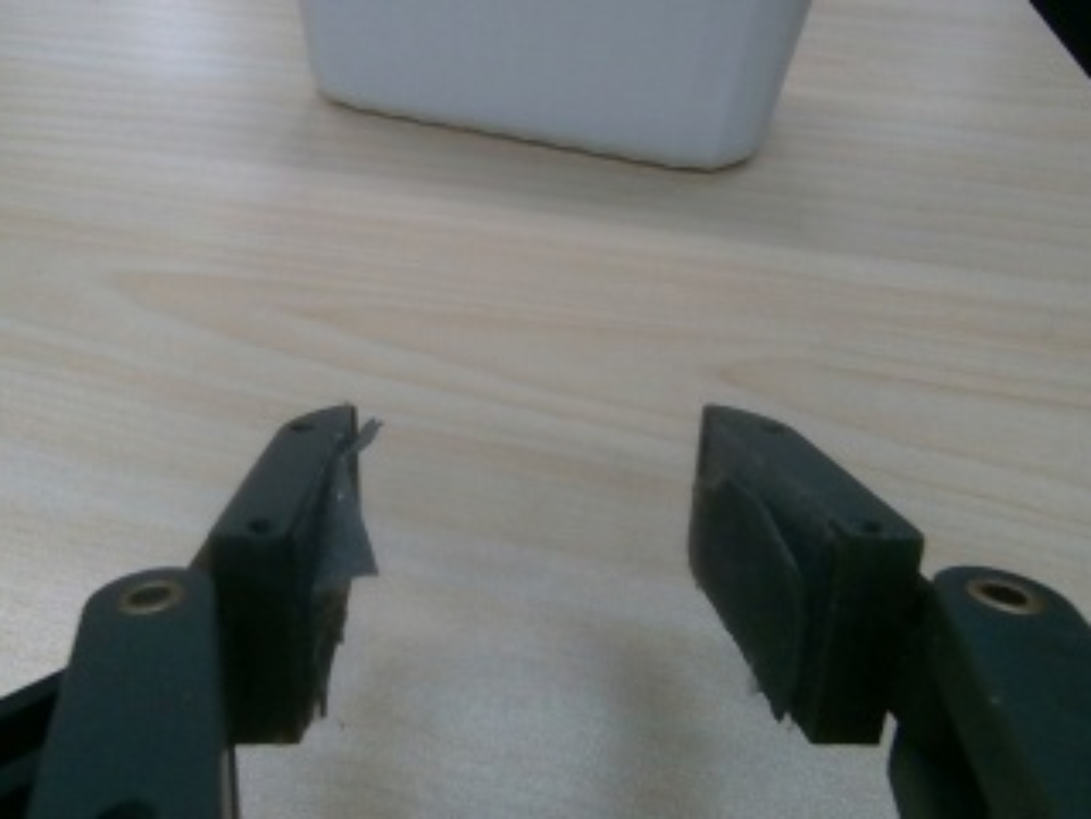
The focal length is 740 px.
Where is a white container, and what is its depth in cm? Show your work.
Pixel: (632, 76)
Endpoints: (318, 83), (779, 83)
Size in the image = 779 - 318 = 461 px
True size ≈ 13.6 cm
Depth = focal length × true size / size in the image = 740 × 13.6 / 461 = 21.8 cm
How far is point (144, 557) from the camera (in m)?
0.134
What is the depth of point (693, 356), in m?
0.168
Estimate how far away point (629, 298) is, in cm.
18.1
